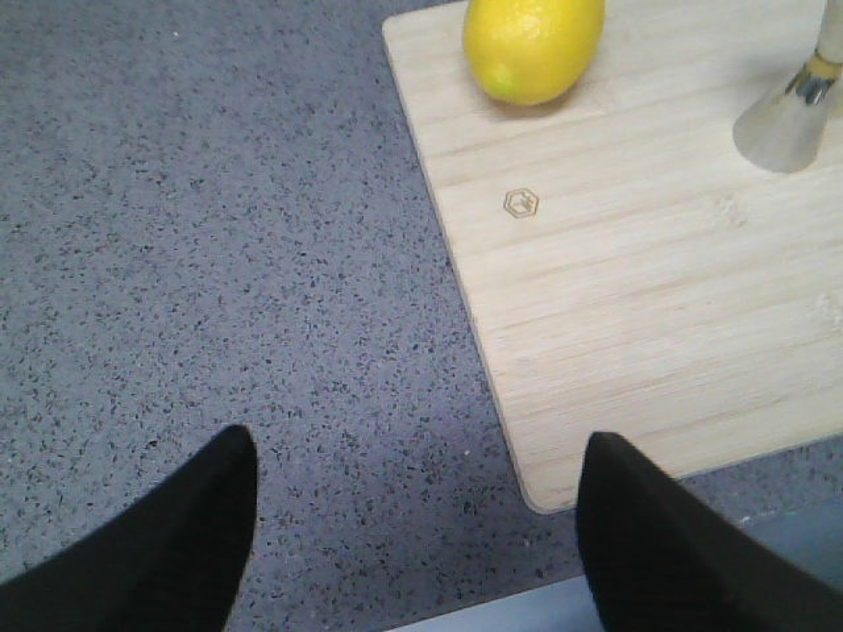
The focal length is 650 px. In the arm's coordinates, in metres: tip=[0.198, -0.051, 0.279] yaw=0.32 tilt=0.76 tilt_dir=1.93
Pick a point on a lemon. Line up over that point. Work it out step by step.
Lemon: pixel (528, 49)
Spot straight below the gripper: (422, 529)
Offset right in the picture ~ 0.045 m
Offset up in the picture ~ 0.204 m
Picture right, in the arm's axes = (cos(yaw), sin(yaw)) = (cos(0.32), sin(0.32)) = (0.949, 0.315)
Picture up, in the arm's axes = (-sin(yaw), cos(yaw)) = (-0.315, 0.949)
Move = offset right * picture right + offset up * picture up = 0.045 * (0.949, 0.315) + 0.204 * (-0.315, 0.949) = (-0.022, 0.208) m
Goal = tip + move = (0.198, -0.051) + (-0.022, 0.208) = (0.176, 0.157) m
Length of the move = sqrt((-0.022)**2 + 0.208**2) = 0.209 m
Lined up to begin with (within 0.02 m)? 0.209 >= 0.02, so no
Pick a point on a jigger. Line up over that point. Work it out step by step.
Jigger: pixel (777, 134)
Spot straight below the gripper: (422, 529)
Offset right in the picture ~ 0.167 m
Offset up in the picture ~ 0.181 m
Picture right, in the arm's axes = (cos(yaw), sin(yaw)) = (cos(0.32), sin(0.32)) = (0.949, 0.315)
Picture up, in the arm's axes = (-sin(yaw), cos(yaw)) = (-0.315, 0.949)
Move = offset right * picture right + offset up * picture up = 0.167 * (0.949, 0.315) + 0.181 * (-0.315, 0.949) = (0.101, 0.224) m
Goal = tip + move = (0.198, -0.051) + (0.101, 0.224) = (0.299, 0.173) m
Length of the move = sqrt(0.101**2 + 0.224**2) = 0.246 m
Lined up to begin with (within 0.02 m)? 0.246 >= 0.02, so no
